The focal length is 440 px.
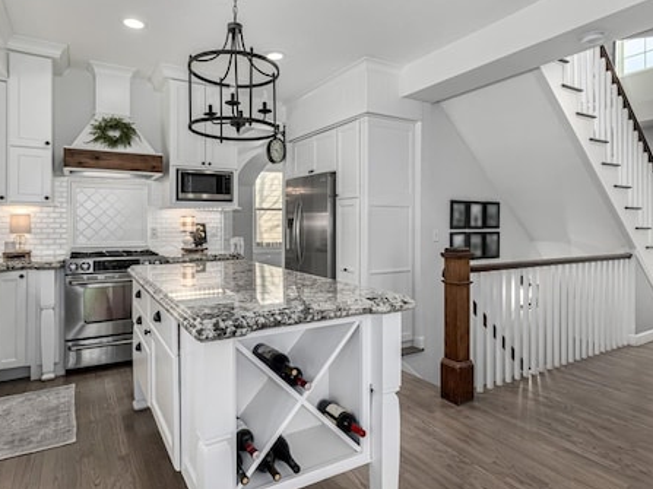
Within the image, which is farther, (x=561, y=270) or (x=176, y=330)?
(x=561, y=270)

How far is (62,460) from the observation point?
229 cm

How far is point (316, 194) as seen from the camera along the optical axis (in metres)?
4.48

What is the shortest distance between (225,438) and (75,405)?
2.14m

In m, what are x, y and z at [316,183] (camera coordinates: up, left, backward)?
(0.64, 0.11, -4.49)

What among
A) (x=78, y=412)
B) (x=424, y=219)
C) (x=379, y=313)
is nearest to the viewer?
(x=379, y=313)

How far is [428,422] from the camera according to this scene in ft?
9.19

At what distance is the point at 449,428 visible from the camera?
2.73 meters

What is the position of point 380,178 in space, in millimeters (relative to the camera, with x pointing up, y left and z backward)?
(616, -496, -4084)

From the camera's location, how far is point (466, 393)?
311 centimetres

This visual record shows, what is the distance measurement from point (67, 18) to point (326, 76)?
7.44ft

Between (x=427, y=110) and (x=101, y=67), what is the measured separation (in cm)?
316

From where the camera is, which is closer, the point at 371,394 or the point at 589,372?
the point at 371,394

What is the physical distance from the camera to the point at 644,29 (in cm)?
279

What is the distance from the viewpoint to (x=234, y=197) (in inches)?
177

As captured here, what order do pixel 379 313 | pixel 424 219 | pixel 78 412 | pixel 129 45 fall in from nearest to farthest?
pixel 379 313
pixel 78 412
pixel 129 45
pixel 424 219

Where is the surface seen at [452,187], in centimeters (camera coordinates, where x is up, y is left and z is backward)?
(60, -131, -465)

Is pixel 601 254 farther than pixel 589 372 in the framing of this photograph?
Yes

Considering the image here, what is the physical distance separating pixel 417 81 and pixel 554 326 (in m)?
2.46

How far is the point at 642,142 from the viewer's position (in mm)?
4577

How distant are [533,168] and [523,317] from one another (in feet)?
5.51

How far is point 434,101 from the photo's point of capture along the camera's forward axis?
4.30 metres

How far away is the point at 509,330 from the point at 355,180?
5.98 feet
